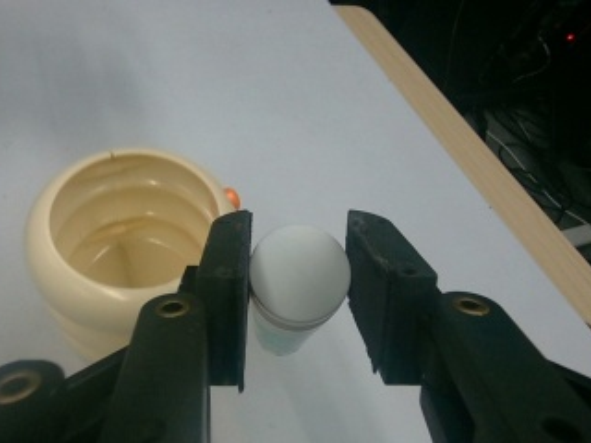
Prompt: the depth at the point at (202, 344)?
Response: Maybe 61 millimetres.

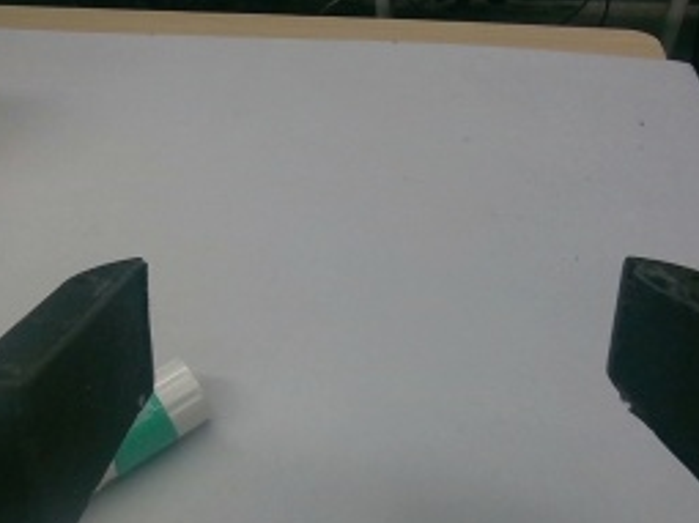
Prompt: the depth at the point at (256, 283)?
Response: Maybe 267 millimetres.

